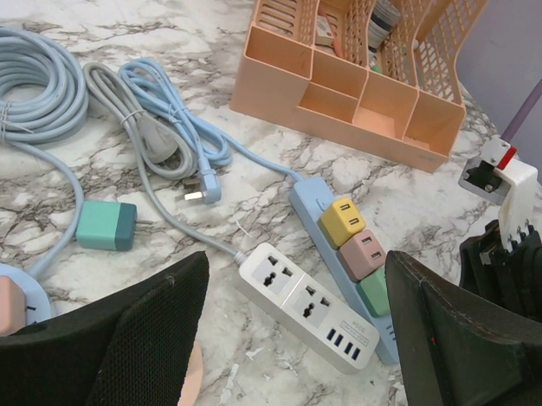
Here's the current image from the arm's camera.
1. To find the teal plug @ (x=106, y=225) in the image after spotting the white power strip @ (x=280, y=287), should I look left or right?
left
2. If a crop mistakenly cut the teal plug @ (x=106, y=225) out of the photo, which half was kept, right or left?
right
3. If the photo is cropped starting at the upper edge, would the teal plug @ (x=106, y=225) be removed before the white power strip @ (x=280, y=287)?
yes
